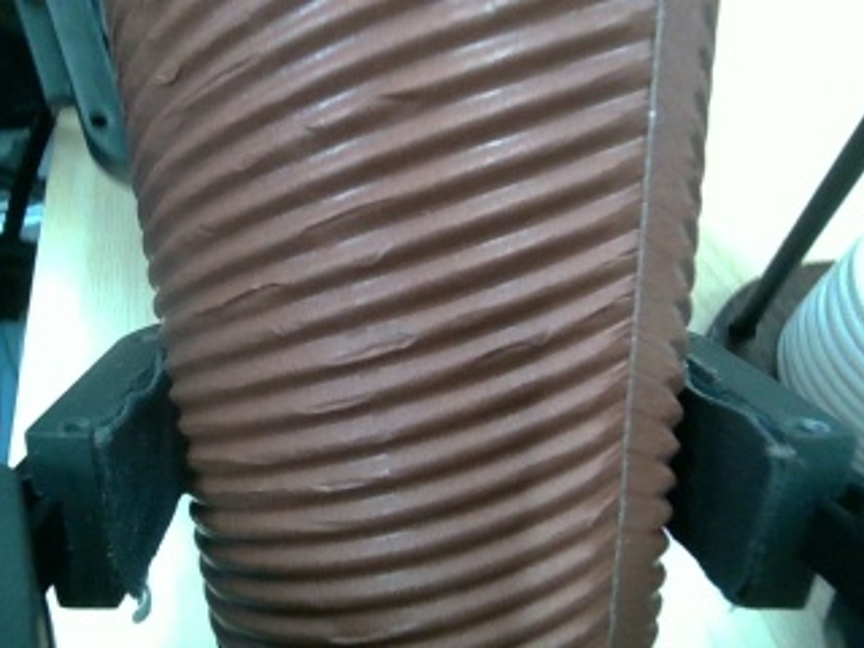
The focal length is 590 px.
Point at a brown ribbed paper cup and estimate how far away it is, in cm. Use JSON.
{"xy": [417, 166], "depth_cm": 5.2}
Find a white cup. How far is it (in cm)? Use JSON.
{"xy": [854, 355], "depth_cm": 14.9}
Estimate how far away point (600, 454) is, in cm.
6.1
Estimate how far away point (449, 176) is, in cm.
5.2
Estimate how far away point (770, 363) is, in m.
0.18
